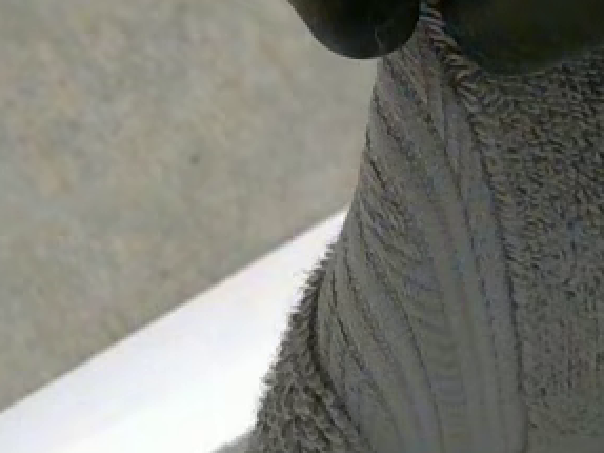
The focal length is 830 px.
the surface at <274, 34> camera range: 0.670 m.
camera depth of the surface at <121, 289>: 0.689 m.
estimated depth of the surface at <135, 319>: 0.696 m.
